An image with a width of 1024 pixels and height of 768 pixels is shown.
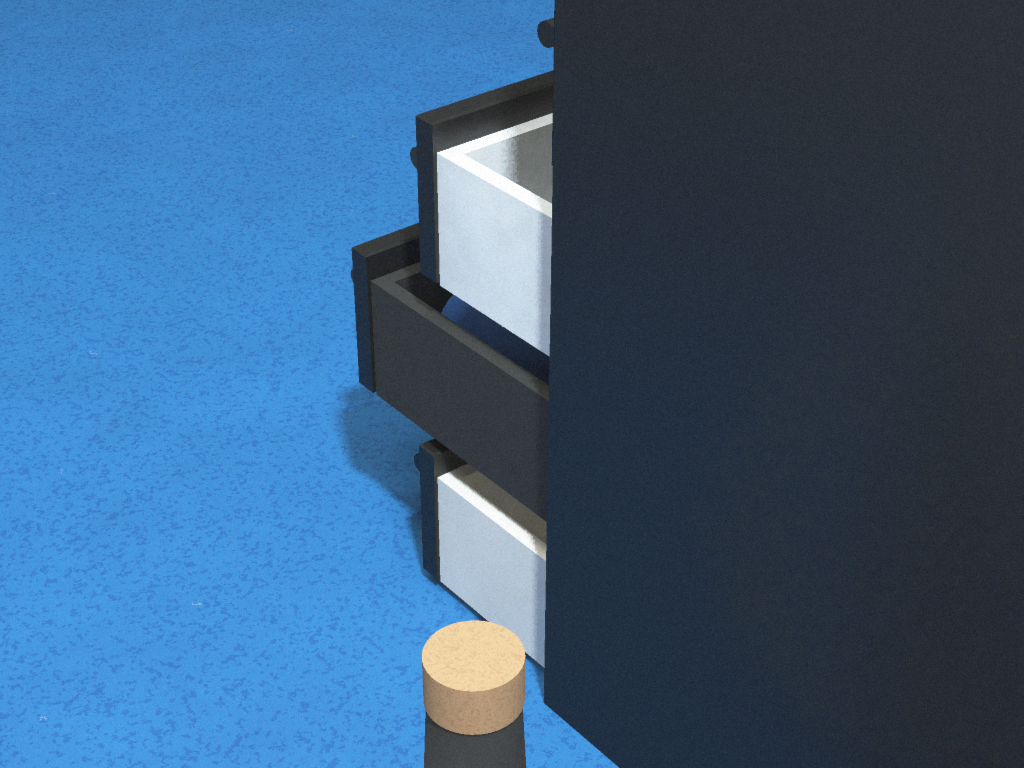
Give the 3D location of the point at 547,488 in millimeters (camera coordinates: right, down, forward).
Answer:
(15, 45, 733)

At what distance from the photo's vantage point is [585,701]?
2.531 ft

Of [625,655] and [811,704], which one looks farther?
[625,655]

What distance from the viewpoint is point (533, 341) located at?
2.369 ft

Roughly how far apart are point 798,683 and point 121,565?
1.302ft

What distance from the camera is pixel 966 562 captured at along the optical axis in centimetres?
54.8

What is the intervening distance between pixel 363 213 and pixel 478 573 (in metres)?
0.45

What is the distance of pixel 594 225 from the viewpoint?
2.102 feet

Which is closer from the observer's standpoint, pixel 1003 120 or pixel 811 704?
pixel 1003 120

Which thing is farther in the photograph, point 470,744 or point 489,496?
point 489,496

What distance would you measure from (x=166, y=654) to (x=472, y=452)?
18.4 cm

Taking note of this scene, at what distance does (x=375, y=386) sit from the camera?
0.85 metres

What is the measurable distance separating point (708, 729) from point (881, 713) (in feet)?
0.35

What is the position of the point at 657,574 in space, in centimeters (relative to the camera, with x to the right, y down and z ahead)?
(5.9, 7.7, 69.0)

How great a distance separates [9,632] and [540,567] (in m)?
0.27

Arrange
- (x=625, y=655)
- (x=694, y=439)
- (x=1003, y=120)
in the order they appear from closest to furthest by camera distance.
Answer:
(x=1003, y=120), (x=694, y=439), (x=625, y=655)

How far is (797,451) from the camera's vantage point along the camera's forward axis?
594 millimetres

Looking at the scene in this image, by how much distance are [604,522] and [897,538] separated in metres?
0.17

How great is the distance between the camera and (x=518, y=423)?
755 millimetres

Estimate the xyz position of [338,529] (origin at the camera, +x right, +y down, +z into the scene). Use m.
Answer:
(-0.093, 0.078, 0.912)

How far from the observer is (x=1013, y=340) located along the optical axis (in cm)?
50.0

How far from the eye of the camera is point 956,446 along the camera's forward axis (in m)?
0.53

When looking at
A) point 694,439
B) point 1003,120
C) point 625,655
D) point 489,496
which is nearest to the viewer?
point 1003,120
